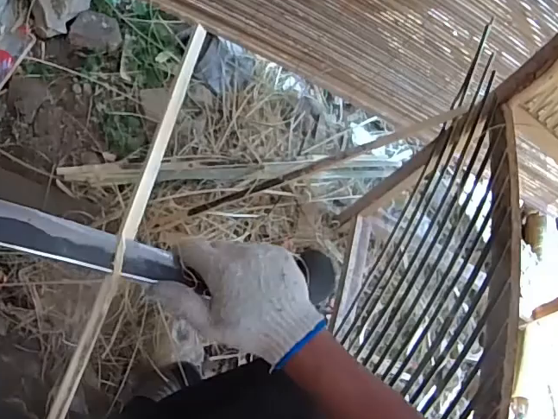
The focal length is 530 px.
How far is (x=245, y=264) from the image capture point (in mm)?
458

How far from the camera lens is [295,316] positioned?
1.533 ft

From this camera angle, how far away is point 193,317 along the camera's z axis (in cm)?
45.8

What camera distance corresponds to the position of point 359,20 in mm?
1218

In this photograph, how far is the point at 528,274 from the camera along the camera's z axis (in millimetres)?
1610

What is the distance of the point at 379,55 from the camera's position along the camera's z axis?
1311 millimetres

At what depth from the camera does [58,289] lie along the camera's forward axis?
92.2 centimetres

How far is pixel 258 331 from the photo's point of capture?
46.0 cm

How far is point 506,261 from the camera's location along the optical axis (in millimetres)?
761
